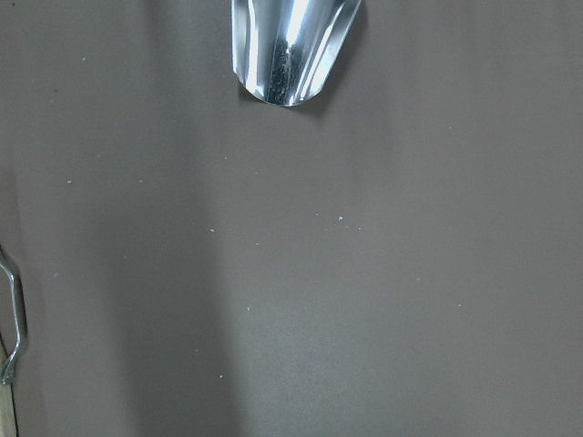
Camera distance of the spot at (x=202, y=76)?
0.330 meters
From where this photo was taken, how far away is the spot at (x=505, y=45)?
0.333 meters
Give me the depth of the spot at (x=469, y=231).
0.340 meters
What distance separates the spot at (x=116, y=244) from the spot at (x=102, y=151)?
0.074 meters
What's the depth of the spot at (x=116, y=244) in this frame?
0.335 meters
